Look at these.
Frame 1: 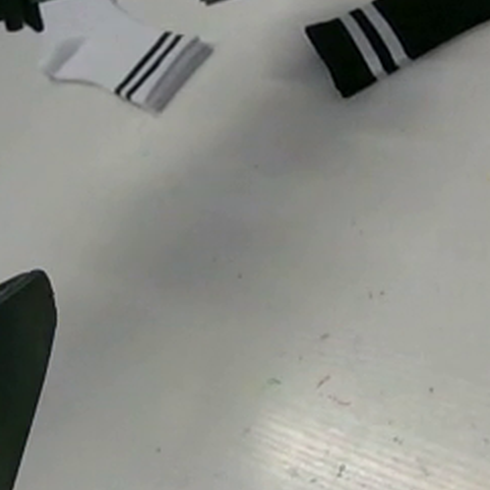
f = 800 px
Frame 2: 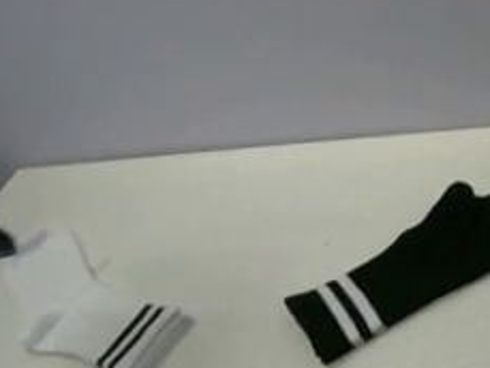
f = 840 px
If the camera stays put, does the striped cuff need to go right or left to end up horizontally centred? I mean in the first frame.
Left.

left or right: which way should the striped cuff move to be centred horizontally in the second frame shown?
Left.

